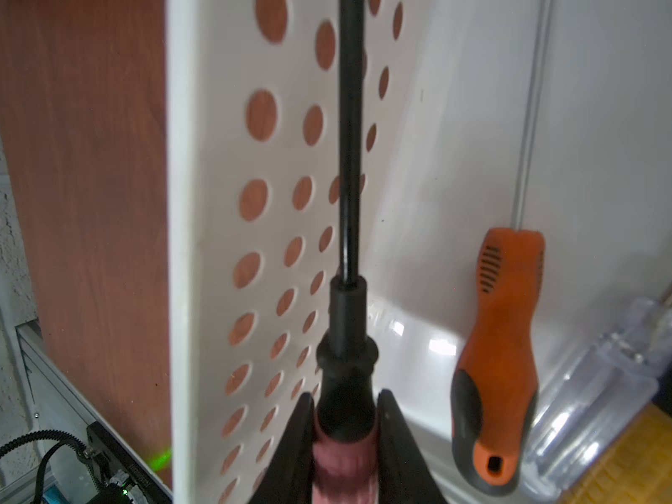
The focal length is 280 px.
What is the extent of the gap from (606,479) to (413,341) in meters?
0.068

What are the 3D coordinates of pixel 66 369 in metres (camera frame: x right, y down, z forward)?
(-0.352, 0.144, 0.388)

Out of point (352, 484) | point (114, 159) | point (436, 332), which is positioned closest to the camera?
point (352, 484)

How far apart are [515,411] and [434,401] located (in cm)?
4.6

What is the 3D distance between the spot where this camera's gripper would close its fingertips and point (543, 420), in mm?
72

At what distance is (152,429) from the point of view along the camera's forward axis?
0.292 metres

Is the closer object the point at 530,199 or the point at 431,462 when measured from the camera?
the point at 530,199

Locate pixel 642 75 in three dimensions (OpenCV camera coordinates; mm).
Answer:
(82, -44, 72)

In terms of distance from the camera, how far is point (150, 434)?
0.296 m

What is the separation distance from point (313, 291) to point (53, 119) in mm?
301

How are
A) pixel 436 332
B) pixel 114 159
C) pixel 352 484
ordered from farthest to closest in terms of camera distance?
pixel 114 159
pixel 436 332
pixel 352 484

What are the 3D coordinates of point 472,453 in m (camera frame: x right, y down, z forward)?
(0.045, 0.061, 0.092)

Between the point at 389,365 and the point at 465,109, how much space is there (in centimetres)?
10.5

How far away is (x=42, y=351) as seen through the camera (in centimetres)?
42.6

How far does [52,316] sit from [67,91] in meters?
0.276

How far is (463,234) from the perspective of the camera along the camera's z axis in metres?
0.104

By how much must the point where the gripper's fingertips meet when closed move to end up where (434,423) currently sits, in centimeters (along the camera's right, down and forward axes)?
(4.2, 2.5, 3.4)

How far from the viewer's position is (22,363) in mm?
472

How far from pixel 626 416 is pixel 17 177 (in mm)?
505

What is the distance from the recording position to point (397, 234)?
11.7cm

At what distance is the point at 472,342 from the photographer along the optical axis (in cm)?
9.5

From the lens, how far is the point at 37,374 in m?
0.462

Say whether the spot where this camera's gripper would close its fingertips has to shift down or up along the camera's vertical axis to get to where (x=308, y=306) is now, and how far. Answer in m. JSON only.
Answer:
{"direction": "up", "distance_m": 0.031}

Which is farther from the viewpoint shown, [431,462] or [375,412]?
[431,462]

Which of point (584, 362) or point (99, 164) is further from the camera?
point (99, 164)

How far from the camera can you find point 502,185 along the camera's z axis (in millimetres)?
94

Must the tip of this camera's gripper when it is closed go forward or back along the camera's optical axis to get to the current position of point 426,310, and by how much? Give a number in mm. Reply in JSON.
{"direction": "forward", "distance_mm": 23}
